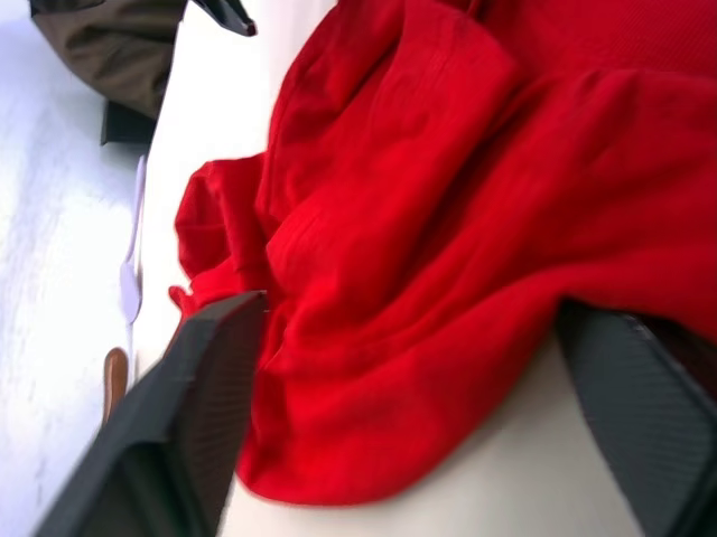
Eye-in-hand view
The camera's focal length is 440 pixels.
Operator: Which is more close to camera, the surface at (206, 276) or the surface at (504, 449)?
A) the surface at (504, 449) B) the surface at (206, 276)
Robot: A)
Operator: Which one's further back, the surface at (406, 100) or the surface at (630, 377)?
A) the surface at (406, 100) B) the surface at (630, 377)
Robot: A)
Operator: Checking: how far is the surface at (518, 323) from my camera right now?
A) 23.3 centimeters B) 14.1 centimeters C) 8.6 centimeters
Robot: C)
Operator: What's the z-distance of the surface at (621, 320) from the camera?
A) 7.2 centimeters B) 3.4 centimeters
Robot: A)
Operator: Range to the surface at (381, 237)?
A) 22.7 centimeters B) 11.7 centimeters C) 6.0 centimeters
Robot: B)
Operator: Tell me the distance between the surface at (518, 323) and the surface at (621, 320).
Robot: 1.9 centimeters
